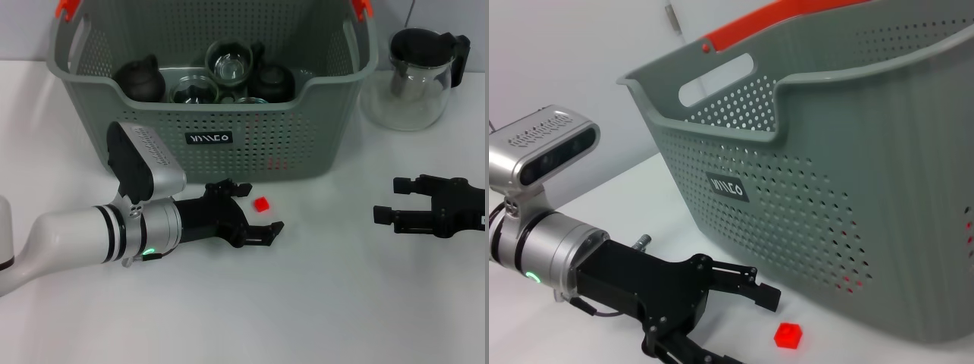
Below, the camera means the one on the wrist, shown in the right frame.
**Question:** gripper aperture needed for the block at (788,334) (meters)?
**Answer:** 0.021 m

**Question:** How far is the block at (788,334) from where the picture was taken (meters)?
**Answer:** 0.350 m

